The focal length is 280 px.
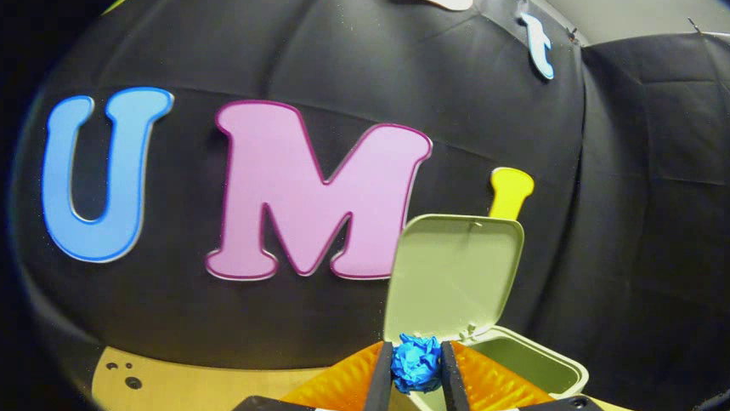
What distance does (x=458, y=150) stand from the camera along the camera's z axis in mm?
514

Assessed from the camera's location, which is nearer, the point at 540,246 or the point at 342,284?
the point at 342,284

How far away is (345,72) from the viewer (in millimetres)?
404

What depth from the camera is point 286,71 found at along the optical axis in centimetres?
36.2

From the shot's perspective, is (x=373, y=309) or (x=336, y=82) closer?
(x=336, y=82)

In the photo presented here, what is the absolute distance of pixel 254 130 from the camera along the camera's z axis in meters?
0.35

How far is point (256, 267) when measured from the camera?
0.39m

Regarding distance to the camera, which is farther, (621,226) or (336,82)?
(621,226)

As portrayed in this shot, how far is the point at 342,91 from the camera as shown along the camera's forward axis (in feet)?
1.34

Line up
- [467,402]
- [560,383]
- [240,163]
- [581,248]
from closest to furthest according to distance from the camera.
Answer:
[467,402]
[560,383]
[240,163]
[581,248]

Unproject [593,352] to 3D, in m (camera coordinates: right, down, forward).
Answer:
(0.667, 0.502, 0.480)

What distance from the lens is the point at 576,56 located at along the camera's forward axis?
644 millimetres

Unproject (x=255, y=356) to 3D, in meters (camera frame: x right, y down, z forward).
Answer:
(-0.231, 0.326, 0.429)

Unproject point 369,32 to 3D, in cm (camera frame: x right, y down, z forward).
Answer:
(-0.8, -35.8, 40.6)

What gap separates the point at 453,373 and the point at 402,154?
415 millimetres

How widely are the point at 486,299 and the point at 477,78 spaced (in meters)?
0.51

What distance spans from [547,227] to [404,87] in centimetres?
60.1

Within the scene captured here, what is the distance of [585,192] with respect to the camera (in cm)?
63.9

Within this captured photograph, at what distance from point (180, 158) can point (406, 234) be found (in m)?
0.33

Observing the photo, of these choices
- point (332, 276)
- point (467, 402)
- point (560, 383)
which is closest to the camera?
point (467, 402)

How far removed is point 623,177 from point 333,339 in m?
0.93

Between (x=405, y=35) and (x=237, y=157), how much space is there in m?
0.40

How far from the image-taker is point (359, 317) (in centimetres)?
48.6
